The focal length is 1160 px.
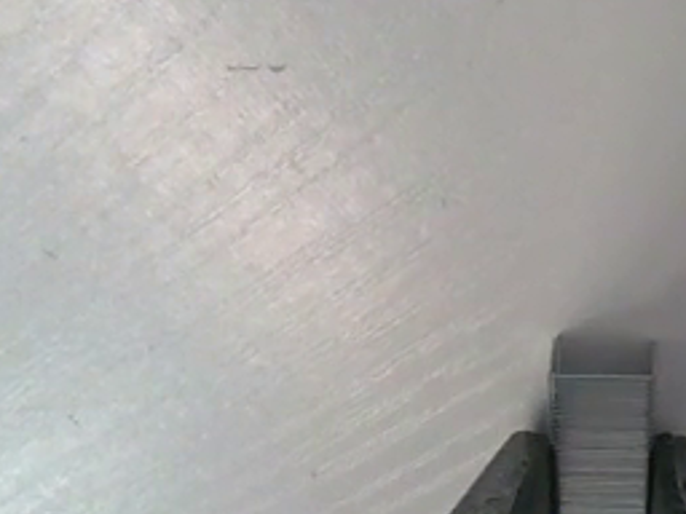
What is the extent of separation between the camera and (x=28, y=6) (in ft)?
0.44

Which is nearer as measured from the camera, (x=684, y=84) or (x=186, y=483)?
(x=684, y=84)

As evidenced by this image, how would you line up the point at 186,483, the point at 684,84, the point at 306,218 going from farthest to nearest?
the point at 186,483, the point at 306,218, the point at 684,84

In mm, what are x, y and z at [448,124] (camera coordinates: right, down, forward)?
(12, -14, 128)

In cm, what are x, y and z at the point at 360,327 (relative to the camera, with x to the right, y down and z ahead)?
(0.3, 0.9, 14.4)

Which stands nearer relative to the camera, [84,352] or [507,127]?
[507,127]

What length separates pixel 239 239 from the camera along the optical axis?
0.467ft

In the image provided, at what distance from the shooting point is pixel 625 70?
4.71 inches

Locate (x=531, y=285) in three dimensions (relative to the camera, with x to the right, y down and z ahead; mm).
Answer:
(22, 3, 135)

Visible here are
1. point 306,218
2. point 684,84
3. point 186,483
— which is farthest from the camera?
point 186,483

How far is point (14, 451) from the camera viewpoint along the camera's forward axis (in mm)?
168

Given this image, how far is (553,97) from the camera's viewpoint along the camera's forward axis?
0.12 m

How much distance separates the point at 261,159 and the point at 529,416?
0.05 meters

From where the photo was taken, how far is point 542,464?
0.417ft

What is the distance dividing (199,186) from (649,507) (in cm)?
6.7

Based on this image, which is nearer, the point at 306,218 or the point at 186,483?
the point at 306,218

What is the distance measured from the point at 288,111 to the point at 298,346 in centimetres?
3.1

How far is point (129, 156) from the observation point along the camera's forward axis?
0.14 metres

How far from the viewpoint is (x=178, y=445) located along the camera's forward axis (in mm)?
161

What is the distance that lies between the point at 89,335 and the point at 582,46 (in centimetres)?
7.3

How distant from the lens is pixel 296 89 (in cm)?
13.1
